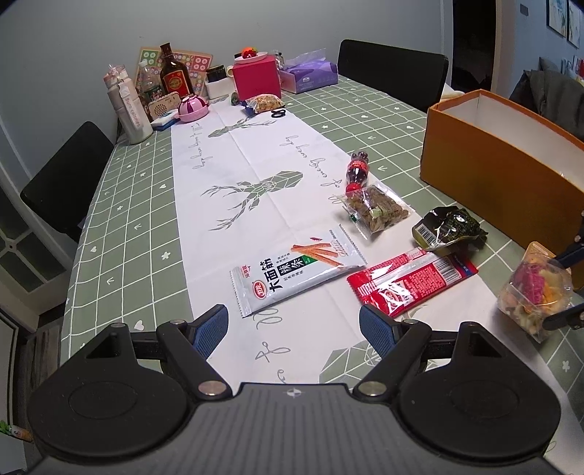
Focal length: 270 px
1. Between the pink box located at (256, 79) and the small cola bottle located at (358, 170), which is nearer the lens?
small cola bottle
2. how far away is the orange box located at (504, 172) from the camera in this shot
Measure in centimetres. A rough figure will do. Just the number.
24
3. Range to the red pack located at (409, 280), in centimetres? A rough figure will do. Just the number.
25
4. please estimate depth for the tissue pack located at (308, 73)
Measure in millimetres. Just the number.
660
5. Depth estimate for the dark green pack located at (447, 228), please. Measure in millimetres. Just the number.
272
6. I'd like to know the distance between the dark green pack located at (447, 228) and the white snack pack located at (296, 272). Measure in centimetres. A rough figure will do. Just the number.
18
